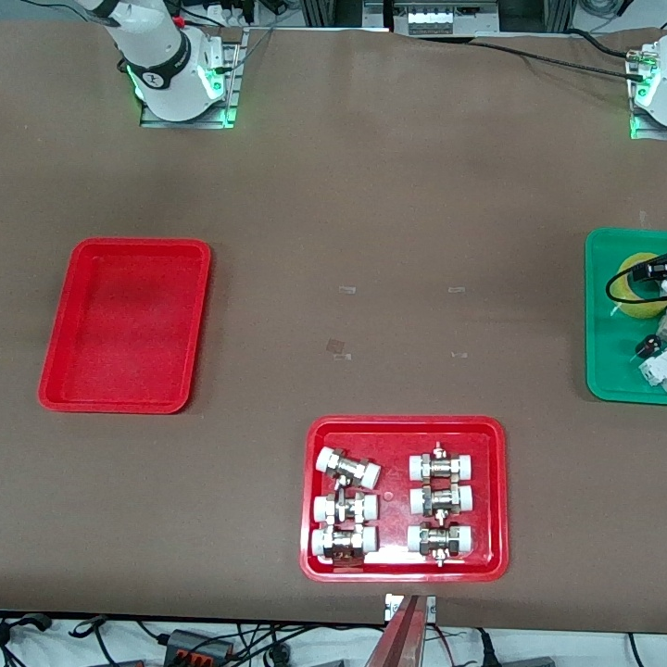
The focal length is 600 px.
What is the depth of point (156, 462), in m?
1.042
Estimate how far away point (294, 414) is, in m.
1.070
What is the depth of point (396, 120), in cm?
126.1
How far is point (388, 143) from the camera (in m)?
1.240
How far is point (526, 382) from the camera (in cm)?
109.0
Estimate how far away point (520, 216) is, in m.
1.198
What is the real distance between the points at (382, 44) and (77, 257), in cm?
76.8
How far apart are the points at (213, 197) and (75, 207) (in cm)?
27.5
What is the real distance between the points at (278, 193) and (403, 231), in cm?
26.6
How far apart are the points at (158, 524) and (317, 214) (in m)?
0.632
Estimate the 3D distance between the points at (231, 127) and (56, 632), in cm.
97.3
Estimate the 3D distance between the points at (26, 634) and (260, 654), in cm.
38.1
